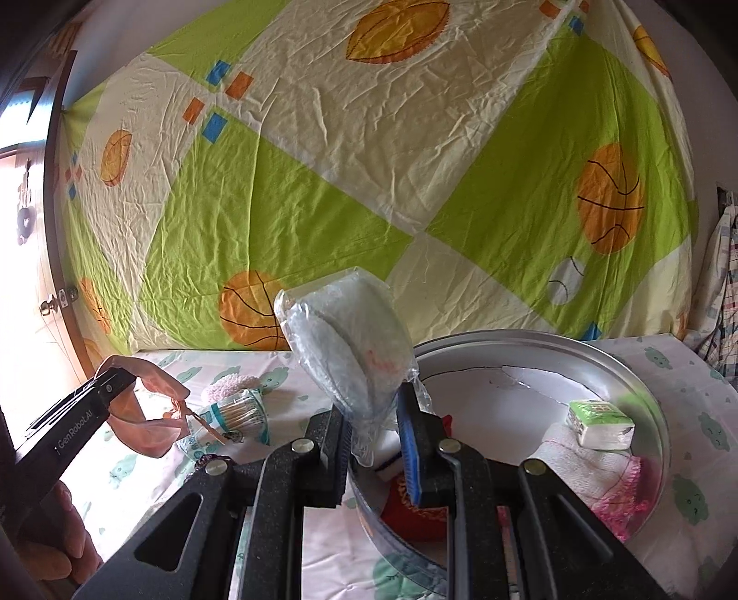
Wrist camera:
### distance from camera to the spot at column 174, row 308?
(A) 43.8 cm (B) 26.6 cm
(A)

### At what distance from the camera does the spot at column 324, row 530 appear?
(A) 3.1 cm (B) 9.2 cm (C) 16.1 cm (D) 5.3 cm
(C)

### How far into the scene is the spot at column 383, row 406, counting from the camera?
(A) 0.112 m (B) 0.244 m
(A)

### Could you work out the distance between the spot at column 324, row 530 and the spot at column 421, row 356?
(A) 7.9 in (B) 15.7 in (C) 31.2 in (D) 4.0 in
(A)

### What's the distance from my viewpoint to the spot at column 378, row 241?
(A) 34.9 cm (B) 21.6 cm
(A)

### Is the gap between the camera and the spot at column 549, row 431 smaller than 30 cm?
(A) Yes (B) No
(A)

